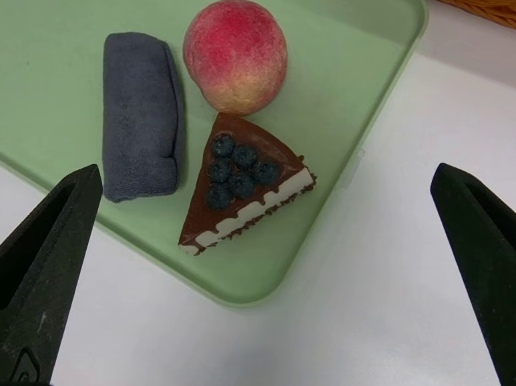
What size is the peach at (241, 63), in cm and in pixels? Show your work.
Real span ≈ 7.4 cm
Edges: (205, 7), (268, 103)
Span in pixels = sqrt((268 - 205)^2 + (103 - 7)^2) = 115 px
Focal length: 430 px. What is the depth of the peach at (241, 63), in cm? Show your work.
Distance from the camera = focal length * real span / span in pixels = 430 * 7.4 / 115 = 27.7 cm
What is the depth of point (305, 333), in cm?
28.0
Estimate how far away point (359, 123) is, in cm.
30.7
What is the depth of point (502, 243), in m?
0.084
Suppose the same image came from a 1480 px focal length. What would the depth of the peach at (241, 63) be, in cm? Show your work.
Distance from the camera = focal length * real span / span in pixels = 1480 * 7.4 / 115 = 95.2 cm
